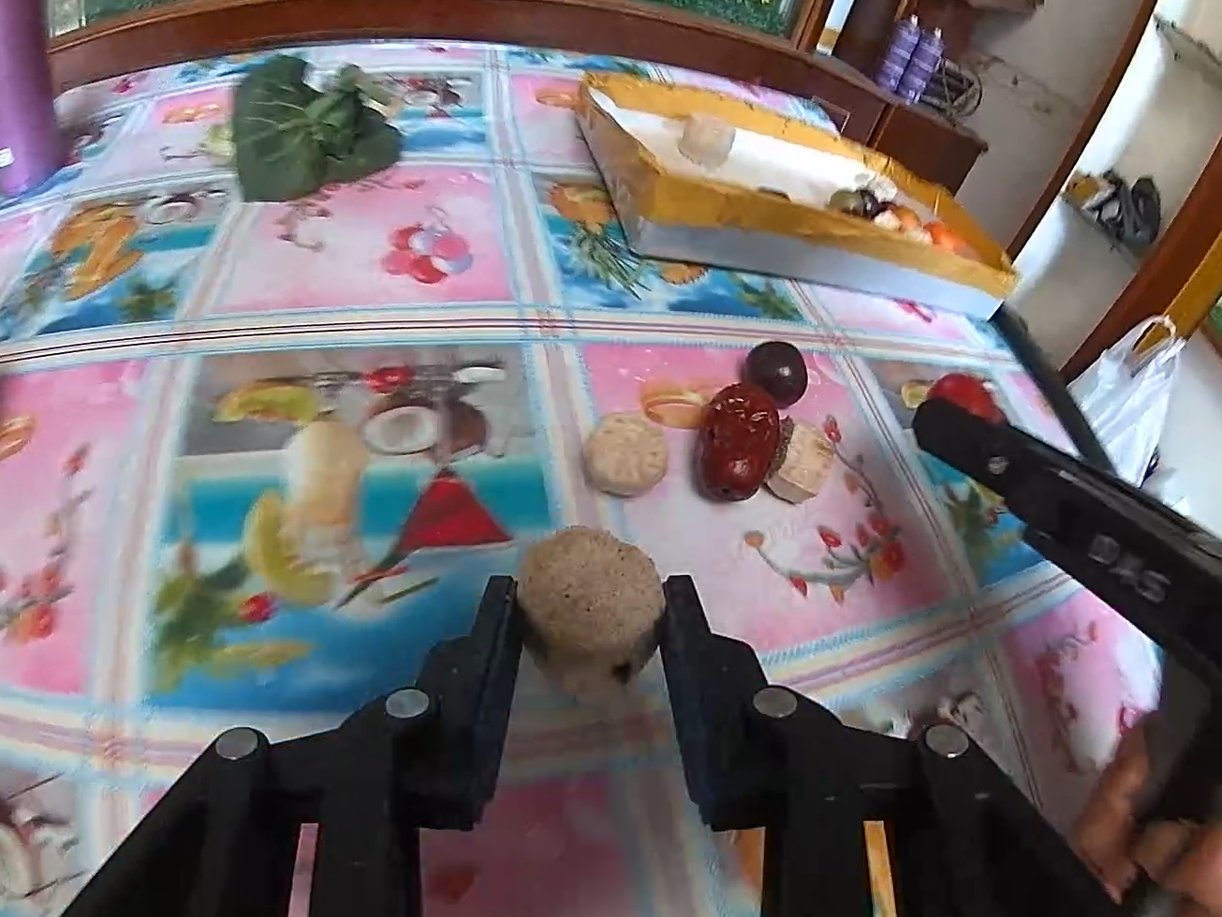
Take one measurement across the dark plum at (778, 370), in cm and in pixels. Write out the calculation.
Actual size ≈ 2.7 cm
Edge pixels: (751, 350), (806, 391)
Apparent size = √((806 − 751)² + (391 − 350)²) = 69 px
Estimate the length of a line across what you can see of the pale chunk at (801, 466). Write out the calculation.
Actual size ≈ 2.6 cm
Edge pixels: (787, 501), (818, 429)
Apparent size = √((818 − 787)² + (501 − 429)²) = 78 px
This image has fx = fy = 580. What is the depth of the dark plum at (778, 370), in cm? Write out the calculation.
Distance = focal length × actual size ÷ apparent size = 580 × 2.7 ÷ 69 = 22.7 cm
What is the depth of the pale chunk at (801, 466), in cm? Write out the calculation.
Distance = focal length × actual size ÷ apparent size = 580 × 2.6 ÷ 78 = 19.3 cm
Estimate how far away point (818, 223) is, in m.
0.256
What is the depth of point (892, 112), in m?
1.085
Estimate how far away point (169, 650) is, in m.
0.119
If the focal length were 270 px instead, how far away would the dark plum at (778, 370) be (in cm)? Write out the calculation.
Distance = focal length × actual size ÷ apparent size = 270 × 2.7 ÷ 69 = 10.6 cm
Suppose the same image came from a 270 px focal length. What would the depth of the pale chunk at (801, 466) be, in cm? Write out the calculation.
Distance = focal length × actual size ÷ apparent size = 270 × 2.6 ÷ 78 = 9.0 cm
